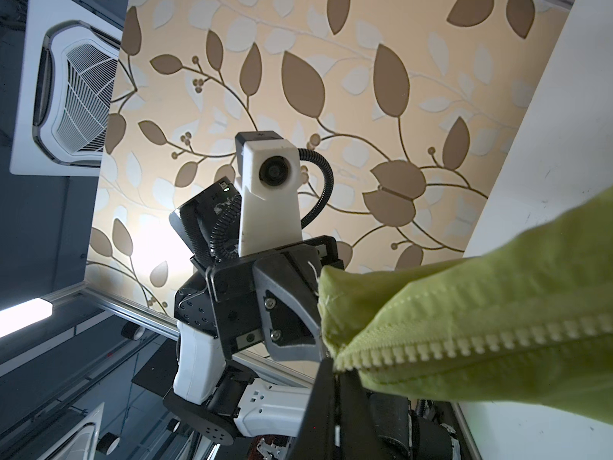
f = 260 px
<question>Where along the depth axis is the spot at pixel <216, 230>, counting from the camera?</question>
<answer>24.0 centimeters</answer>
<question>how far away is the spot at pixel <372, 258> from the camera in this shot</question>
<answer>64.6 centimeters</answer>
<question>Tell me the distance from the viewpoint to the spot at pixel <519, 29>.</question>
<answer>49.2 centimeters</answer>
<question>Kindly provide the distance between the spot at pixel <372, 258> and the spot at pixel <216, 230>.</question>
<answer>48.3 centimeters</answer>
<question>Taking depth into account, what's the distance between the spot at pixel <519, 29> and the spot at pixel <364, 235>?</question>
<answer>54.0 centimeters</answer>
